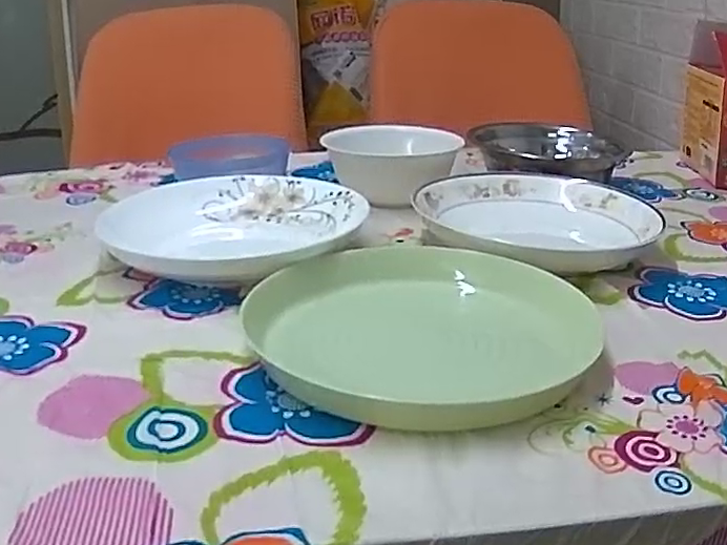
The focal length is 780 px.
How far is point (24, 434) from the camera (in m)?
0.337
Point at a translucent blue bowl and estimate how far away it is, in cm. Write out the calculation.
Pixel: (270, 160)
Edge pixels: (168, 159), (289, 153)
Apparent span = √((289 − 168)² + (159 − 153)²) = 121 px
Actual span ≈ 9.8 cm
Depth = focal length × actual span / apparent span = 780 × 9.8 / 121 = 63.2 cm
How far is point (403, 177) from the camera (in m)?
0.581
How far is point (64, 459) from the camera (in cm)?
32.1
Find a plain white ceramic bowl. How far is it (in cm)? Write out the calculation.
Pixel: (387, 164)
Edge pixels: (331, 161), (452, 169)
Apparent span = √((452 − 331)² + (169 − 161)²) = 121 px
Actual span ≈ 9.5 cm
Depth = focal length × actual span / apparent span = 780 × 9.5 / 121 = 61.2 cm
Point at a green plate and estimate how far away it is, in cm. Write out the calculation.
Pixel: (421, 339)
Edge pixels: (248, 338), (602, 338)
Apparent span = 602 − 248 = 354 px
Actual span ≈ 18.0 cm
Depth = focal length × actual span / apparent span = 780 × 18.0 / 354 = 39.7 cm
